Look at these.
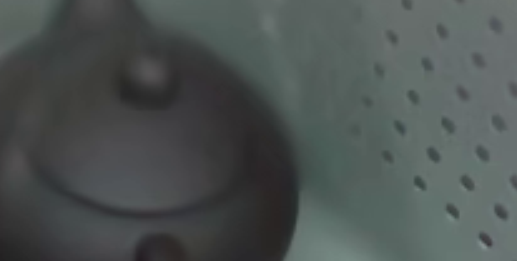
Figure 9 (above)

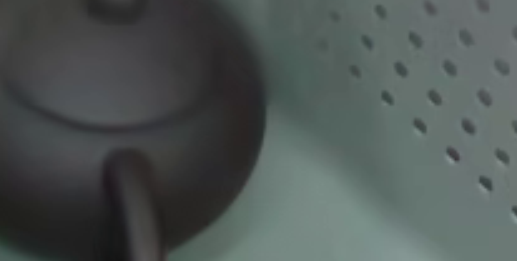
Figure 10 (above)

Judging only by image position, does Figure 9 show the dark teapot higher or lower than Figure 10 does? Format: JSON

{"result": "lower"}

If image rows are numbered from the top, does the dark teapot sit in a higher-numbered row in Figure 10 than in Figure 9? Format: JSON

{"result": "no"}

